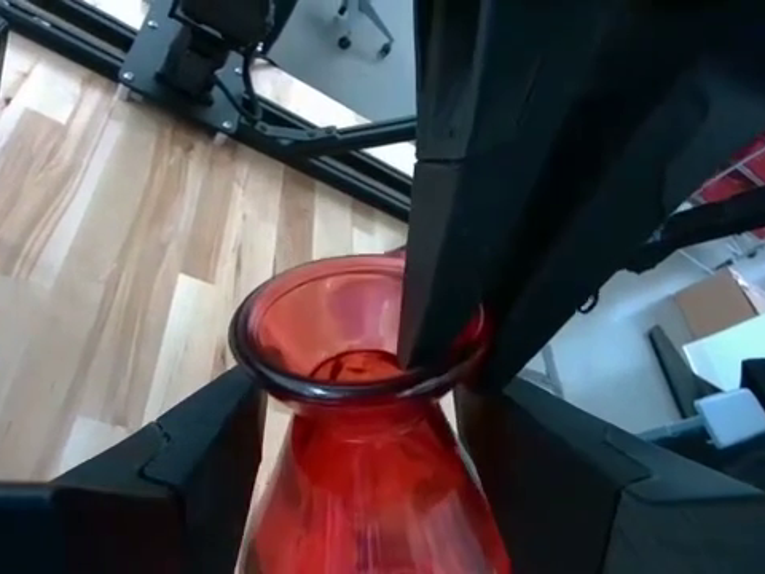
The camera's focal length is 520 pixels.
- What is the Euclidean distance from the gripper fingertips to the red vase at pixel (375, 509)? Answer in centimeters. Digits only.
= 3.0
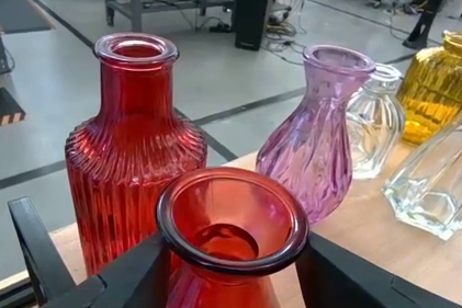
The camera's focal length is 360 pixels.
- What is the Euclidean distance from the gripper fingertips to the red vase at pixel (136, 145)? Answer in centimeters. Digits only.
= 5.5
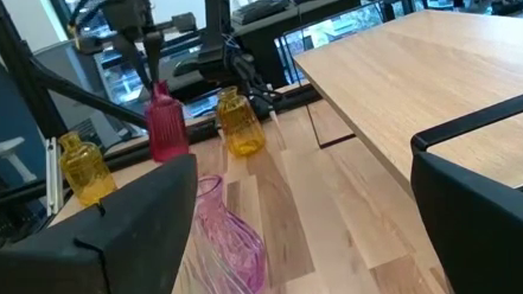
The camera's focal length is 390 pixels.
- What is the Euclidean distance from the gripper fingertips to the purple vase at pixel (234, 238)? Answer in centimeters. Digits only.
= 35.1
